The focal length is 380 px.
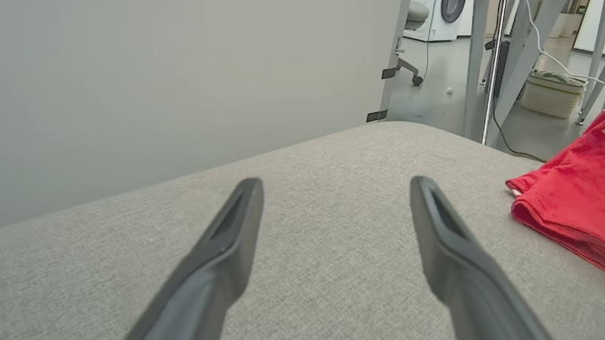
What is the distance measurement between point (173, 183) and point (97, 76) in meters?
0.202

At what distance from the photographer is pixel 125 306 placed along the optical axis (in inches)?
8.40

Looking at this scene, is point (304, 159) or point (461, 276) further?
point (304, 159)

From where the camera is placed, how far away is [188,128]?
0.566 metres

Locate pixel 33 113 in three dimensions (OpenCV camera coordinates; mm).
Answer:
(-313, -66, 439)

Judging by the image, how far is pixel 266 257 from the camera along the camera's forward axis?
25.9cm

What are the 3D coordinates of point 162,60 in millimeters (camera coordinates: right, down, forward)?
(-186, -145, 499)

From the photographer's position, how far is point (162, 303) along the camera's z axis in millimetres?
68

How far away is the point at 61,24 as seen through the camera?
418 millimetres

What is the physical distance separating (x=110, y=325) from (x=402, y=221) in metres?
0.223

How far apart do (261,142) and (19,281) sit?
45.8 centimetres

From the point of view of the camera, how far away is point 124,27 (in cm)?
45.6

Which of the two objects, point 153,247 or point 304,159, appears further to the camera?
point 304,159

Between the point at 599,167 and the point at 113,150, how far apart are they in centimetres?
56.5

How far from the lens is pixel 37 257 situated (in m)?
0.250

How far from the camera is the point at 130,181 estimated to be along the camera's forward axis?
0.545m

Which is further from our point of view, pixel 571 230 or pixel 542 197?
pixel 542 197

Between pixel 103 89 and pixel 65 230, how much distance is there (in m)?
0.250

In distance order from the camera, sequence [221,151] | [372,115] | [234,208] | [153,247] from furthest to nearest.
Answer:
1. [372,115]
2. [221,151]
3. [153,247]
4. [234,208]

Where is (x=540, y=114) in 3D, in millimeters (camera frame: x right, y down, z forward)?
(1454, -343, 2186)

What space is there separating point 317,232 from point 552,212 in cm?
21.8

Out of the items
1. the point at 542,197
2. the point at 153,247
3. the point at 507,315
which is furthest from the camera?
the point at 542,197

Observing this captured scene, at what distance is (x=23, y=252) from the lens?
0.837ft
